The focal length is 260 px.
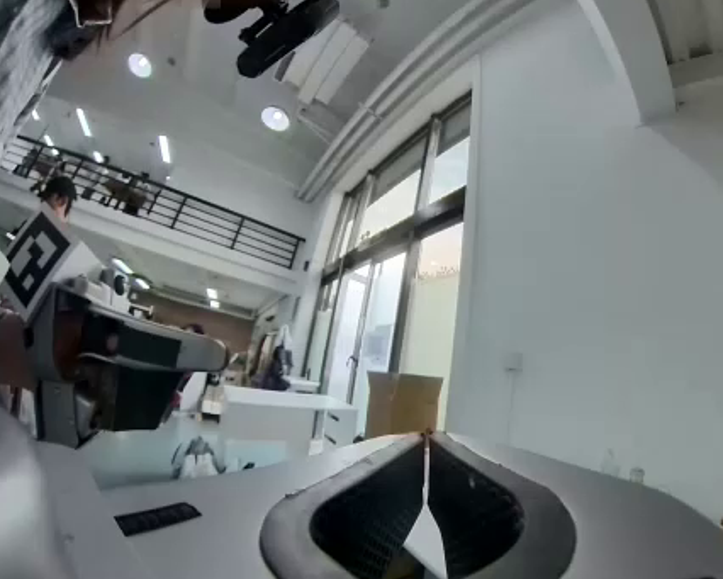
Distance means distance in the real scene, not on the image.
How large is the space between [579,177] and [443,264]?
1.365 meters

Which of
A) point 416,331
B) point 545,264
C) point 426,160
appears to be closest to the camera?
point 545,264

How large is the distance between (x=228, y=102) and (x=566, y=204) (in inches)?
245.34

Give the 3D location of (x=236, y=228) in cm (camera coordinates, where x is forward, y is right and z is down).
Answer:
(525.7, -258.9, -125.5)

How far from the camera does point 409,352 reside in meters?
2.242

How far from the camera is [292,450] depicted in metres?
1.699

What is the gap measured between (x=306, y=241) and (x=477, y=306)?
4956 millimetres

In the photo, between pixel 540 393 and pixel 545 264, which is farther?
pixel 545 264

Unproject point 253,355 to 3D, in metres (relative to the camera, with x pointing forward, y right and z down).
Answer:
(4.587, -1.980, 1.158)

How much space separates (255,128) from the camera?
5129 millimetres

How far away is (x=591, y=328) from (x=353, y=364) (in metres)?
2.487

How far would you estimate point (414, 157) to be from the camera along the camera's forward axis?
11.515ft

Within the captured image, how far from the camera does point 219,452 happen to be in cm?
151.9

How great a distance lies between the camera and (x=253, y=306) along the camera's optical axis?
6.244 metres

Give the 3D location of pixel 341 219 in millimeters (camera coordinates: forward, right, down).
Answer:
(5180, -411, -1388)

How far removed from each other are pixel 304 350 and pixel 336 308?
3.960 ft

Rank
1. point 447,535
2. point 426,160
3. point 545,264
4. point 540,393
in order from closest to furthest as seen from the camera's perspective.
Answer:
point 447,535
point 540,393
point 545,264
point 426,160

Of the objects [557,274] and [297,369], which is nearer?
[557,274]

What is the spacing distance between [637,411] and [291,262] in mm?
5739

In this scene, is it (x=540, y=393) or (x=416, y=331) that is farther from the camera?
(x=416, y=331)

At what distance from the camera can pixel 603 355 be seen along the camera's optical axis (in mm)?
666

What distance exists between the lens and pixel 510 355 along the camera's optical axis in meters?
1.024

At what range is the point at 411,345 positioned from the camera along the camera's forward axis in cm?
224.6
